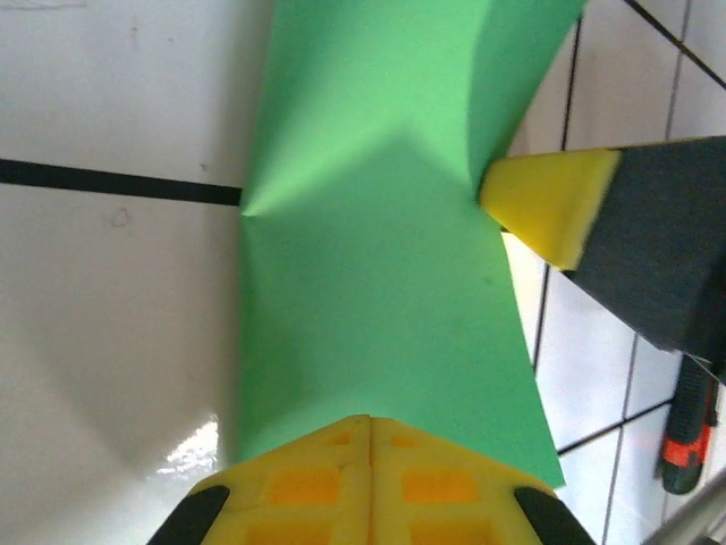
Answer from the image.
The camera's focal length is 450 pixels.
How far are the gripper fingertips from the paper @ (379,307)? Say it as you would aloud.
forty millimetres
